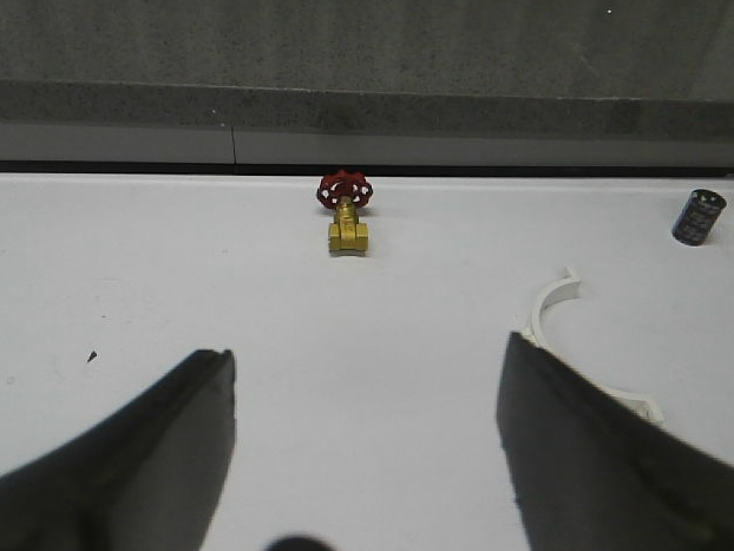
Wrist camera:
Query: Give the depth of the point at (663, 385) relative to the camera. Use cm. Leave out the unit.
Result: 42.4
Query: How far away from the viewer does the point at (372, 109) sit in cm? Leave out the unit.
Result: 54.0
Query: What's the distance from my viewpoint to the point at (210, 339) in cm? Leave out the unit.
Result: 43.1
Query: Tell me the distance from the camera to the point at (33, 456). Use cm. Leave out the unit.
Result: 35.9
Query: Is the point at (137, 448) further away from the camera than the point at (346, 83)? True or false?
Result: False.
Query: How far is the point at (33, 456) away from the point at (137, 448) in cm? Leave out the unit.
Result: 34.1
